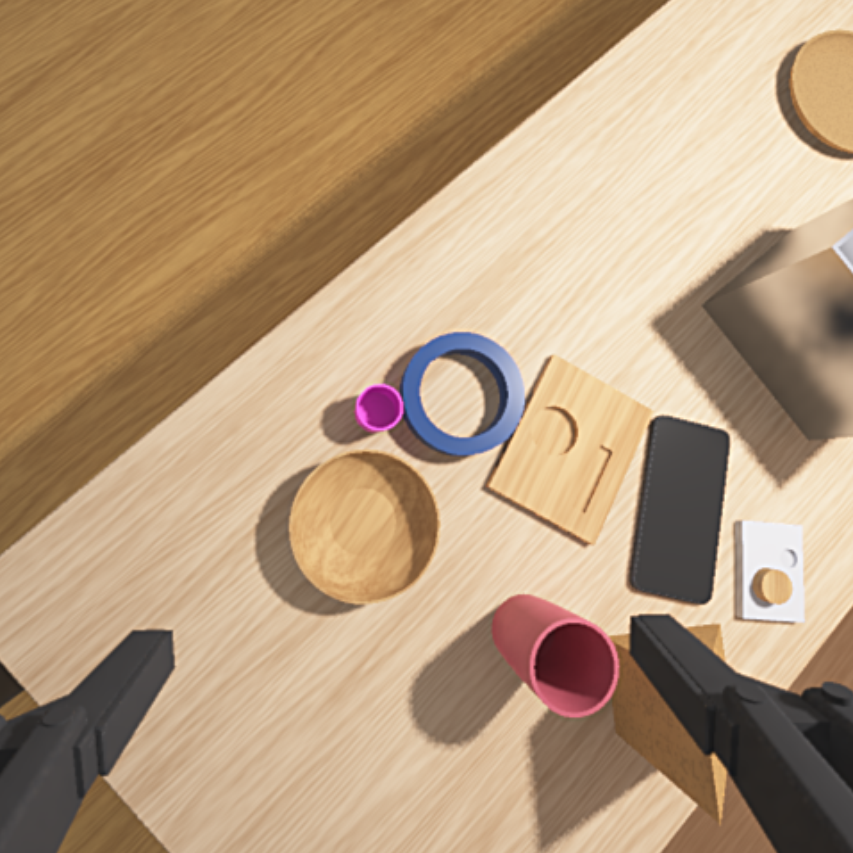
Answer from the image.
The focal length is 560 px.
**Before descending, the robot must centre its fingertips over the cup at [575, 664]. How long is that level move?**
7.0 in.

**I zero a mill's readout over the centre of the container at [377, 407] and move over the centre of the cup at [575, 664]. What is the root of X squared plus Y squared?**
8.8 in.

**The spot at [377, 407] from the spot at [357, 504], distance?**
3.3 in.

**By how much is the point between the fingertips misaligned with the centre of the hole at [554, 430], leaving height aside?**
7.8 in.

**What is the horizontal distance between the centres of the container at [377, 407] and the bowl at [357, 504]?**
3.7 in.

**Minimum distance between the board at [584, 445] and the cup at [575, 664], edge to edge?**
2.4 in.

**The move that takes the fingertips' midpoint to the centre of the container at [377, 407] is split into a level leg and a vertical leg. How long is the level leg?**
3.7 in.

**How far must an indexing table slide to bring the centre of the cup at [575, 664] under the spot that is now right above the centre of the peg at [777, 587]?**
8.8 in.

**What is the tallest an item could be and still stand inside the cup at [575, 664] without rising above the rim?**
3.6 in.

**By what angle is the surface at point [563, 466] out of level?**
0°.

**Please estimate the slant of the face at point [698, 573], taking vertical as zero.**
90°.

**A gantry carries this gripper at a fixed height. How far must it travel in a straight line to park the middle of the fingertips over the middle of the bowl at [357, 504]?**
0.6 in.

